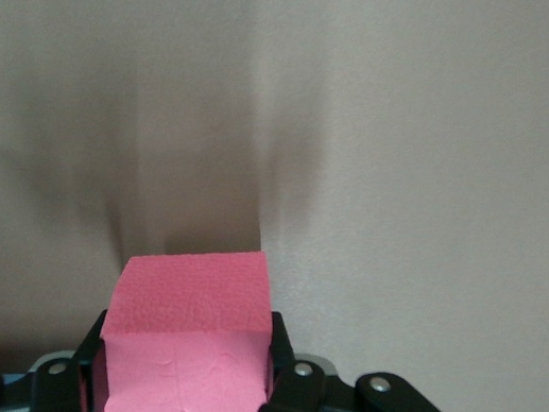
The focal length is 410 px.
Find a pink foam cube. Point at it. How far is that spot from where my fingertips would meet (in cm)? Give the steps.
Where the fingertips would meet: pixel (190, 347), depth ~ 16.4 cm
Pink foam cube: pixel (188, 327), depth ~ 12.9 cm
Ahead = object depth - fingertip depth = 12.9 - 16.4 = -3.5 cm
Right of the fingertips ~ 0.1 cm
Down from the fingertips ~ -2.0 cm
Distance = sqrt(ahead**2 + right**2 + down**2) = sqrt((-3.5)**2 + 0.1**2 + (-2.0)**2) = 4.0 cm
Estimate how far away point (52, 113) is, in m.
0.181
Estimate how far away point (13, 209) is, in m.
0.194
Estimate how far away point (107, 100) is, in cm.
17.9
